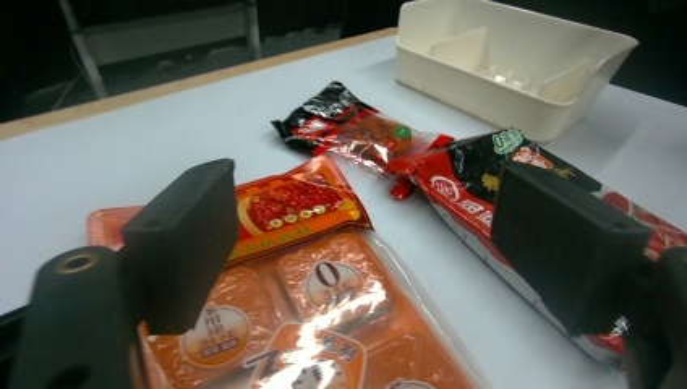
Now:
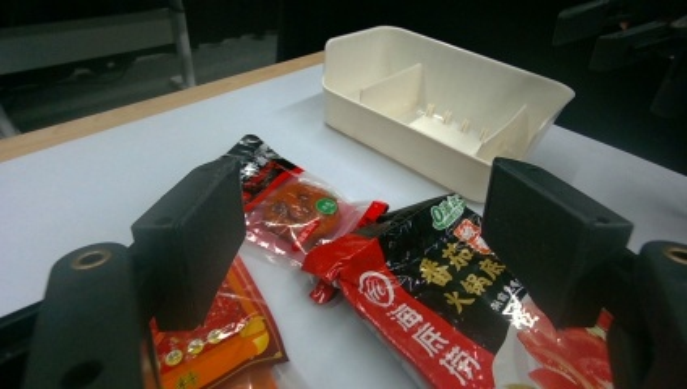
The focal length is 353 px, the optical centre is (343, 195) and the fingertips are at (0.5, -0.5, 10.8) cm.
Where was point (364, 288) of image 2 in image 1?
[435, 186]
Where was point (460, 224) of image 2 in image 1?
[519, 151]
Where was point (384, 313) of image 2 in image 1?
[453, 202]
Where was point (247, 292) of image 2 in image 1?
[340, 186]
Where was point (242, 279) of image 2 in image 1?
[336, 177]
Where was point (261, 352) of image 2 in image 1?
[356, 219]
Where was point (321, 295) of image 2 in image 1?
[400, 194]
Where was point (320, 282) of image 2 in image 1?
[399, 180]
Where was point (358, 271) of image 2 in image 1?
[431, 173]
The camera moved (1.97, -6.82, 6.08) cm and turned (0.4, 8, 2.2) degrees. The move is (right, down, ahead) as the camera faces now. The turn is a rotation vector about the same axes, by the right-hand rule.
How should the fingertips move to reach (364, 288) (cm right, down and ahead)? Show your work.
Match in image 1: (435, 186)
Lens distortion: small
With the camera's turn undone = (435, 186) rotated by (-0.4, -8, -2.2) degrees = (384, 186)
Disparity in y = 186 - 288 = -102 px
Pixels from centre = 186 - 195 = -9 px
Depth = (focal length * move down - pixels from centre * move ahead) / disparity = (353 * (-6.82) - (-9) * 6.08) / (-102) = (-2407.46 - (-54.72)) / (-102) = -2352.74 / (-102) = 23.1 cm
Right of the camera = (x - centre x) * depth / focal length = (364 - 343) * 23.1 / 353 = 1.4 cm
Down from the camera = (y - centre y) * depth / focal length = (288 - 195) * 23.1 / 353 = 6.1 cm
From the fingertips = (right, down, depth) - fingertips = (1.4, 6.1, 23.1) - (0.5, -0.5, 10.8) = (0.9, 6.6, 12.3) cm
If I closed now, would that point be between the fingertips? no
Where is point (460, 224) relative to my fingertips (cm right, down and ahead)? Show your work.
Match in image 1: (519, 151)
Lens distortion: small
With the camera's turn undone = (519, 151) rotated by (-0.4, -8, -2.2) degrees = (459, 150)
Disparity in y = 150 - 224 = -74 px
Pixels from centre = 150 - 195 = -45 px
Depth = (focal length * move down - pixels from centre * move ahead) / disparity = (353 * (-6.82) - (-45) * 6.08) / (-74) = (-2407.46 - (-273.6)) / (-74) = -2133.86 / (-74) = 28.8 cm
Right of the camera = (x - centre x) * depth / focal length = (460 - 343) * 28.8 / 353 = 9.5 cm
Down from the camera = (y - centre y) * depth / focal length = (224 - 195) * 28.8 / 353 = 2.4 cm
From the fingertips = (right, down, depth) - fingertips = (9.5, 2.4, 28.8) - (0.5, -0.5, 10.8) = (9.0, 2.9, 18.0) cm
If I closed now, would that point be between the fingertips? no
